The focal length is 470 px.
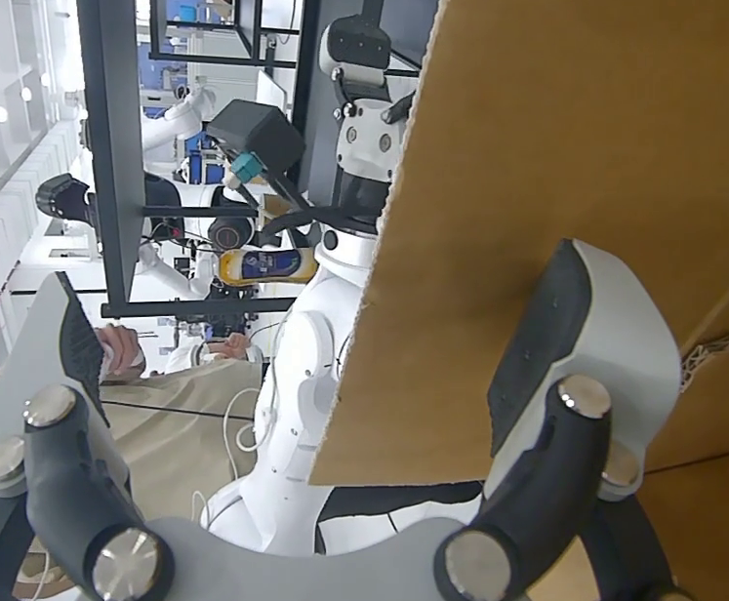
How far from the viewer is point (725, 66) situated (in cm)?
9.5

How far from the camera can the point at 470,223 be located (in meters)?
0.107

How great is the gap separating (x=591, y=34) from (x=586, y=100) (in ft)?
0.044

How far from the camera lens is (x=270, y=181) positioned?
0.891 ft

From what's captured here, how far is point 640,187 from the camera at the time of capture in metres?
0.112

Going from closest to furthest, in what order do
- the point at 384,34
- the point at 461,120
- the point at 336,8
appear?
the point at 461,120, the point at 384,34, the point at 336,8

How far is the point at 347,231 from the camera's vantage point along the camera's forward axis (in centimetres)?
32.4

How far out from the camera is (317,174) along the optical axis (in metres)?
0.801

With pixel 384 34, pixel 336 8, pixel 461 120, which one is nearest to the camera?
pixel 461 120

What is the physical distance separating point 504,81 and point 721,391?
0.174 metres

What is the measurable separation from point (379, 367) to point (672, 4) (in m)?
0.105

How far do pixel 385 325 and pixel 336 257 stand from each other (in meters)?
0.212

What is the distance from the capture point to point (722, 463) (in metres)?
0.239

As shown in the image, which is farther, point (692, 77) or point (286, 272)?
point (286, 272)

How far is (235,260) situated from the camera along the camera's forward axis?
0.742 m

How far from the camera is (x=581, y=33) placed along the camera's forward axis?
0.083m

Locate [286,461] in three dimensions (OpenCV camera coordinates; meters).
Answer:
(-0.062, 0.128, 0.380)

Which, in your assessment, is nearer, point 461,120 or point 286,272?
point 461,120

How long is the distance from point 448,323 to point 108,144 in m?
0.604

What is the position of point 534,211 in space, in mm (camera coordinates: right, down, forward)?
(38, -18, 109)

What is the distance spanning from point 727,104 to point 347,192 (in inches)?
9.63

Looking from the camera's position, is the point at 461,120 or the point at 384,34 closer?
the point at 461,120

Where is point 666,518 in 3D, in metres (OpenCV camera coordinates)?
(0.126, 0.093, 0.217)
